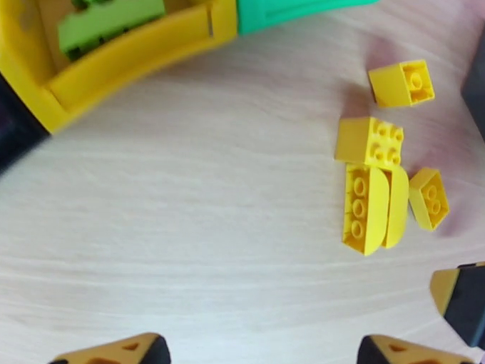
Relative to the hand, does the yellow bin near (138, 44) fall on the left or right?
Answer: Left
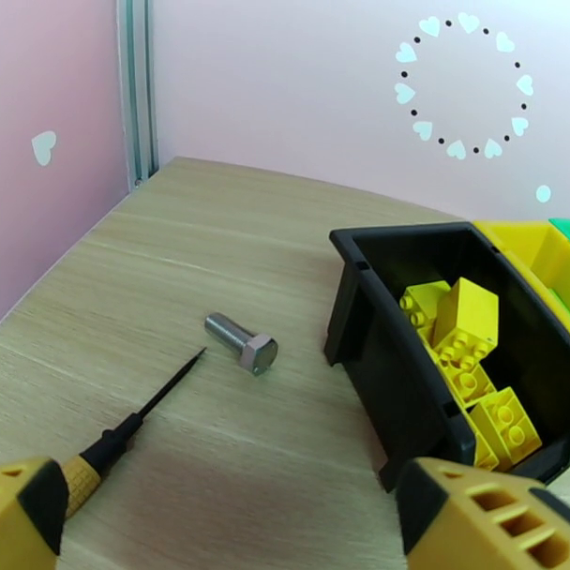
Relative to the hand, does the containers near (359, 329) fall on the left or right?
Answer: Right
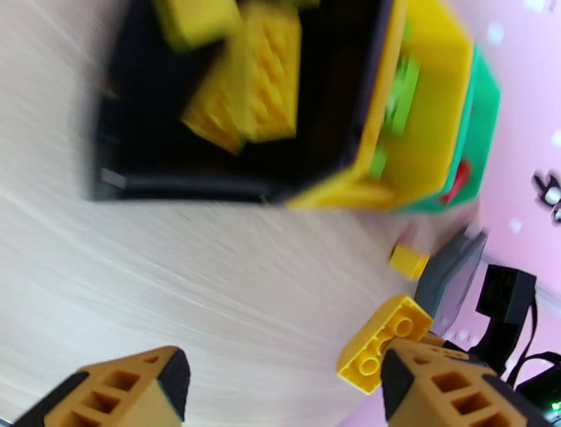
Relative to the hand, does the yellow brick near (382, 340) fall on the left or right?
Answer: Right
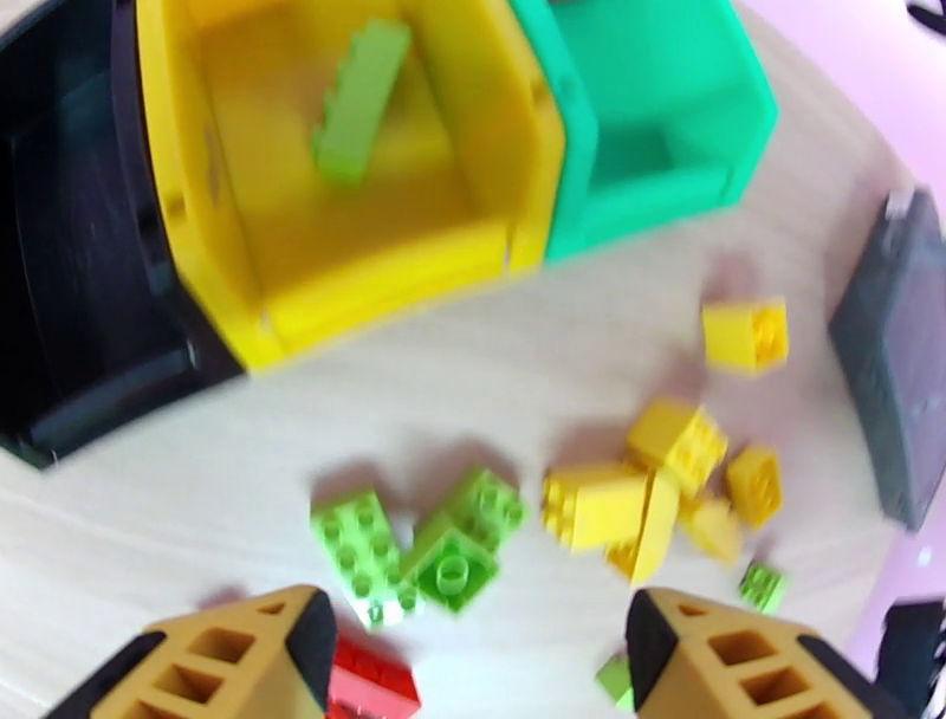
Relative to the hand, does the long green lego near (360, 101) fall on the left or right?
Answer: Left
